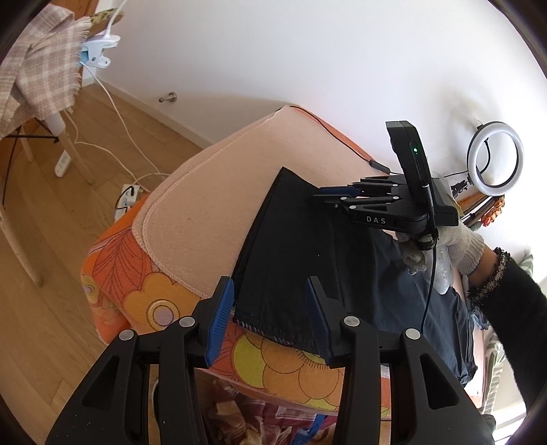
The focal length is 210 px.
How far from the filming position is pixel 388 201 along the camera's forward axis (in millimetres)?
205

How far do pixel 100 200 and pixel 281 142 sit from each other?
55.8 centimetres

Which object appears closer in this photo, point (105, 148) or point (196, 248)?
point (196, 248)

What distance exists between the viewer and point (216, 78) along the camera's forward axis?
0.584m

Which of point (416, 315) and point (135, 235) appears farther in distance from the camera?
point (416, 315)

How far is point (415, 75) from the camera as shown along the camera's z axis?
36.7 cm

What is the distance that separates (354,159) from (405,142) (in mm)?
343

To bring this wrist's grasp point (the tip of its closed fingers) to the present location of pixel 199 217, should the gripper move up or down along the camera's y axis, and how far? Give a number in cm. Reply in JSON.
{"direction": "up", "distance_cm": 4.3}

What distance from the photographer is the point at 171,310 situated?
13.3 cm

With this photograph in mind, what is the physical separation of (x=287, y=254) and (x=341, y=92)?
1.778ft

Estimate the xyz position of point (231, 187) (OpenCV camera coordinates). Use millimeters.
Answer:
(-43, -44, 232)

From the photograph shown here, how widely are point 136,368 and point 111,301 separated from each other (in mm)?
109

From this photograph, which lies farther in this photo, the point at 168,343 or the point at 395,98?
the point at 395,98

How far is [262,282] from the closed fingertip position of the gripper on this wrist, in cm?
4.3

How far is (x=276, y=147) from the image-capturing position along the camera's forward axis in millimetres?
329

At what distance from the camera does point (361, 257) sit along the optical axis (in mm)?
246

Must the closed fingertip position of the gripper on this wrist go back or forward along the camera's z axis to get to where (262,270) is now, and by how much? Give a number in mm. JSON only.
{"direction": "forward", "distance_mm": 49}

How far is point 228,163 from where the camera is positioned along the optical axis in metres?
0.253

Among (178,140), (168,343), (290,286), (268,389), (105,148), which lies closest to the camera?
(168,343)

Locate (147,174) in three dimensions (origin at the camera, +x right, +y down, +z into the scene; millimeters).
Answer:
(-413, -174, 606)

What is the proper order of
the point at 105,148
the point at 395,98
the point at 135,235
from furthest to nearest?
the point at 105,148, the point at 395,98, the point at 135,235

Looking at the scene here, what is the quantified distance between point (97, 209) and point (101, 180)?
122 mm

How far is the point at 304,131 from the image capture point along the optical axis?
1.403 ft

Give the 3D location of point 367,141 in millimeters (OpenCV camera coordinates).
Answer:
(298, -261, 560)

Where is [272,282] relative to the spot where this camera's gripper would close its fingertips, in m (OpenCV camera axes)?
(0.002, 0.013, 0.046)

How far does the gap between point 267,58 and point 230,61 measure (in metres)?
0.130

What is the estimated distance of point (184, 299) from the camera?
0.469 ft
